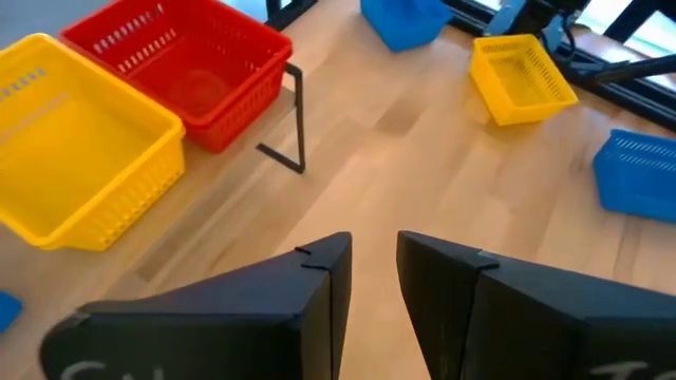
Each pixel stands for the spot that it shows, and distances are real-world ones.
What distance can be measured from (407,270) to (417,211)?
1.251 ft

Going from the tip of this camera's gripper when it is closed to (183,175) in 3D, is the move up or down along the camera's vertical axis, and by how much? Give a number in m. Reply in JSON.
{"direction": "up", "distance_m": 0.034}

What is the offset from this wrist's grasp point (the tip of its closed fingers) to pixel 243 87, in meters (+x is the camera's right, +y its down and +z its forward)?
(-0.087, -0.103, 0.159)

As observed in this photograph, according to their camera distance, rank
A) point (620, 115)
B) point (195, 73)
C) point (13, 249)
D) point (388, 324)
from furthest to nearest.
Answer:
point (620, 115)
point (388, 324)
point (195, 73)
point (13, 249)

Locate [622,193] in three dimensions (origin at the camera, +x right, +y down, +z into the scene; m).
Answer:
(0.385, 0.000, 0.461)

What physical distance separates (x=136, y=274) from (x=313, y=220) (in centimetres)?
21.7

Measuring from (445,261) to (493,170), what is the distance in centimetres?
48.6

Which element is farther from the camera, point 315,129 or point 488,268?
point 315,129

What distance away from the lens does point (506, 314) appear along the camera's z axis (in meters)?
0.05

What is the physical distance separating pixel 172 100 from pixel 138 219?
4.62 inches

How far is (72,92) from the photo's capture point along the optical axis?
29.8 cm

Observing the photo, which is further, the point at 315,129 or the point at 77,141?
the point at 315,129

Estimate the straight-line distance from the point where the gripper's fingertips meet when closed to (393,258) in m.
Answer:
0.34

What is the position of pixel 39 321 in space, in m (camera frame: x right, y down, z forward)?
(-0.210, 0.089, 0.236)

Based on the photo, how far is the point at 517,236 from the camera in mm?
466

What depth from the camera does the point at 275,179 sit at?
0.47m

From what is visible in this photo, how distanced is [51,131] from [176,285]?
0.655 feet

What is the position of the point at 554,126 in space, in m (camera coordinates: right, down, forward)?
(0.356, -0.112, 0.566)

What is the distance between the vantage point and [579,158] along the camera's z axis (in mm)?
539

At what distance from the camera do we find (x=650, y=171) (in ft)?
1.73

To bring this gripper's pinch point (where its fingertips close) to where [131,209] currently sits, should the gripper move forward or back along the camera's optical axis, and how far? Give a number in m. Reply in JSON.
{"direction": "forward", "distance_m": 0.145}

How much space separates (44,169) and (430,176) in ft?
1.43

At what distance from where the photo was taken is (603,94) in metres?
0.61

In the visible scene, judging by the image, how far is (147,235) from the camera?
10.54 inches

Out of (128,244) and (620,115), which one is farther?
(620,115)

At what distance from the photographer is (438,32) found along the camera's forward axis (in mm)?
593

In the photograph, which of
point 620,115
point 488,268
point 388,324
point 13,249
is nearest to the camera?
point 488,268
